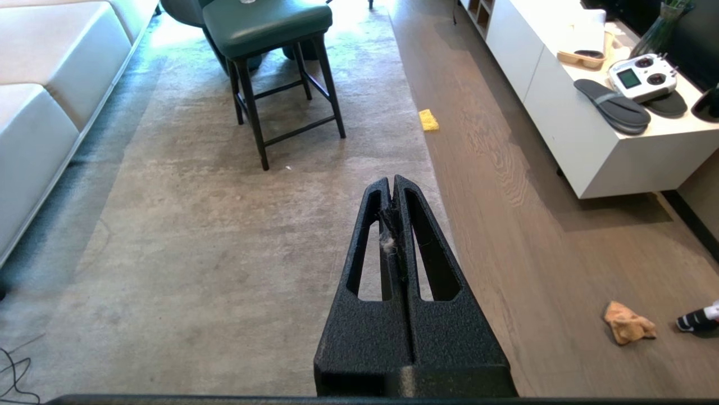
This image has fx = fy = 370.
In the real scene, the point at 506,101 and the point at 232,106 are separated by 1.44 m, point to point.
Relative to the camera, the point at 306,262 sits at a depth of 1.33 m.
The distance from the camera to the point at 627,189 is 1.31 m.
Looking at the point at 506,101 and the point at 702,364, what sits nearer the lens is the point at 702,364.
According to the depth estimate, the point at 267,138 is 1.74 m from the camera.
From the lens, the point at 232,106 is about 1.92 m away.
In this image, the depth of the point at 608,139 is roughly 1.15 m.
